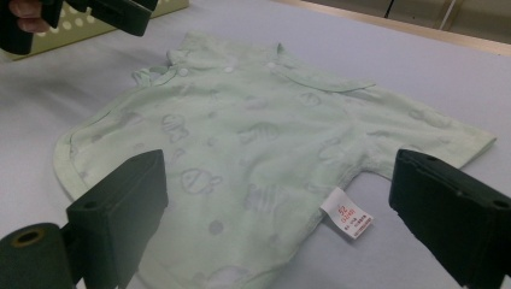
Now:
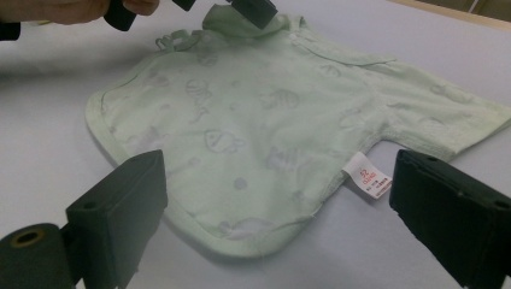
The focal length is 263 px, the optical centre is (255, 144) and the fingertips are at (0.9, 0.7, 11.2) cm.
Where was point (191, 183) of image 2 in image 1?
[165, 230]
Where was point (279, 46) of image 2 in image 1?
[258, 75]
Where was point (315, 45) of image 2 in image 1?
[294, 72]
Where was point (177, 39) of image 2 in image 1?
[154, 72]
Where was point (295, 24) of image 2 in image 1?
[273, 51]
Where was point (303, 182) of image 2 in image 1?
[279, 223]
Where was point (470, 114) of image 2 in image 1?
[448, 139]
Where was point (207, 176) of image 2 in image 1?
[183, 221]
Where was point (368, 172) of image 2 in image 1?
[346, 209]
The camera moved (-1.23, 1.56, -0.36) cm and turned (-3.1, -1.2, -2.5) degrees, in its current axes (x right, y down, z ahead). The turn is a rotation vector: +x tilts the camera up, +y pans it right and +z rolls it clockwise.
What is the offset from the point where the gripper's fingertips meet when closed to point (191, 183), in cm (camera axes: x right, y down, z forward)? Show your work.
Match in image 1: (165, 230)
Lens distortion: small
Corrected for the turn = (165, 230) rotated by (3.1, 1.2, 2.5) degrees = (169, 210)
Parallax in y = 210 − 183 = 27 px
Pixels from centre = 210 − 144 = 66 px
Depth = (focal length × move down − pixels from centre × move ahead) ÷ parallax = (263 × 1.56 − 66 × (-0.36)) ÷ 27 = (410.28 − (-23.76)) ÷ 27 = 434.04 ÷ 27 = 16.1 cm
Right of the camera = (x − centre x) × depth ÷ focal length = (191 − 255) × 16.1 ÷ 263 = -3.9 cm
Down from the camera = (y − centre y) × depth ÷ focal length = (183 − 144) × 16.1 ÷ 263 = 2.4 cm
From the fingertips = (right, down, depth) − fingertips = (-3.9, 2.4, 16.1) − (0.9, 0.7, 11.2) = (-4.8, 1.7, 4.9) cm
Between the fingers? no
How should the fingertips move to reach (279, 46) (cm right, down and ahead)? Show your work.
Match in image 1: (258, 75)
Lens distortion: small
Corrected for the turn = (258, 75) rotated by (3.1, 1.2, 2.5) degrees = (267, 60)
Parallax in y = 60 − 46 = 14 px
Pixels from centre = 60 − 144 = -84 px
Depth = (focal length × move down − pixels from centre × move ahead) ÷ parallax = (263 × 1.56 − (-84) × (-0.36)) ÷ 14 = (410.28 − 30.24) ÷ 14 = 380.04 ÷ 14 = 27.1 cm
Right of the camera = (x − centre x) × depth ÷ focal length = (279 − 255) × 27.1 ÷ 263 = 2.5 cm
Down from the camera = (y − centre y) × depth ÷ focal length = (46 − 144) × 27.1 ÷ 263 = -10.1 cm
From the fingertips = (right, down, depth) − fingertips = (2.5, -10.1, 27.1) − (0.9, 0.7, 11.2) = (1.6, -10.8, 15.9) cm
Between the fingers? no
